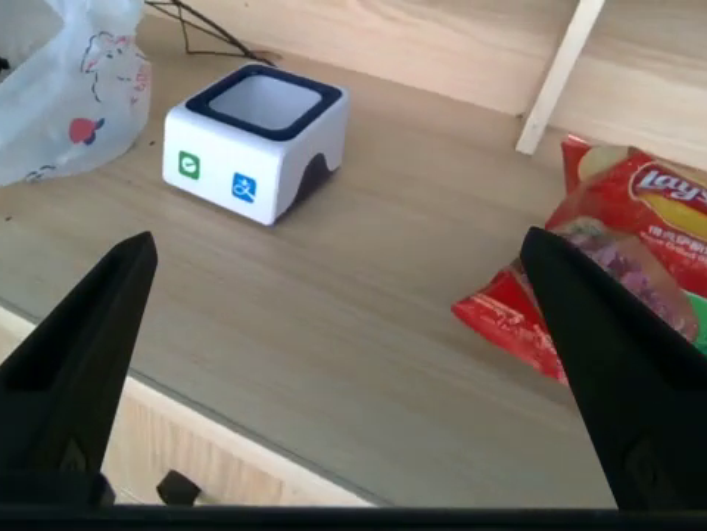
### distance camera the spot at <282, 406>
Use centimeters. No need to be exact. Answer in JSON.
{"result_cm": 23}

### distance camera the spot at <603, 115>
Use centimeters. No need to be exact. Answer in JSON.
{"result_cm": 52}

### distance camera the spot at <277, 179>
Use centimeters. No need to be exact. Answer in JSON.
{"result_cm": 31}

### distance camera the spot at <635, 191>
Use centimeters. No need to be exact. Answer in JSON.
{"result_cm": 31}

